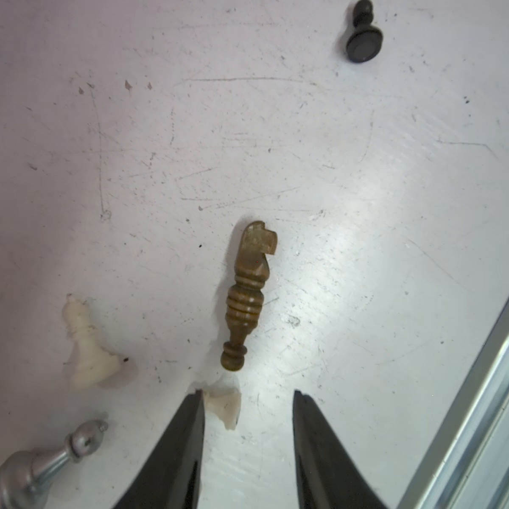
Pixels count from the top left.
Need the vertical delta between the gripper's pointing axis and the black pawn at pixel (364, 43) in gripper coordinates.
Jog 0.108m up.
From the wrist camera view, is the black pawn at pixel (364, 43) on the gripper's left side?
no
Tell me whether the jaws would still fall short of the black pawn at pixel (364, 43) once pushed 0.04m along their axis.
yes
